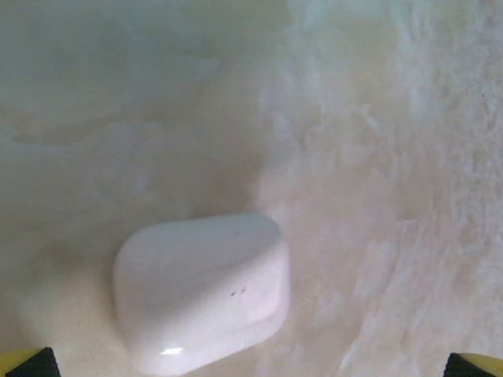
Edge to edge, how wide is the closed white charging case at (201, 290) (mm)? Answer: 57 mm
